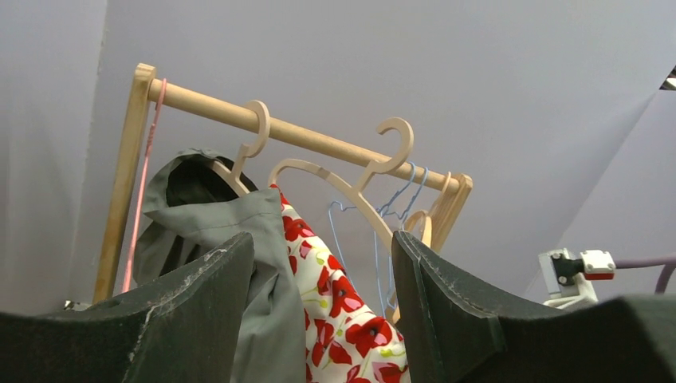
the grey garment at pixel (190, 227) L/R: left
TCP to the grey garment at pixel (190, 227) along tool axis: 17 centimetres
